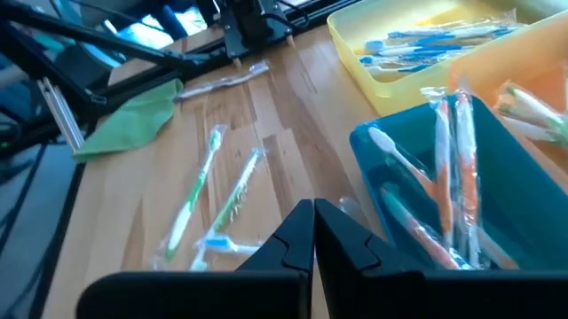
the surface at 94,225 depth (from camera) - 40 centimetres
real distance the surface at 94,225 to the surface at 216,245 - 22 centimetres
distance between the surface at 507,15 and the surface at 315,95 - 28 centimetres
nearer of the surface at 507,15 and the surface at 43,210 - The surface at 507,15
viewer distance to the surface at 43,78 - 48 centimetres
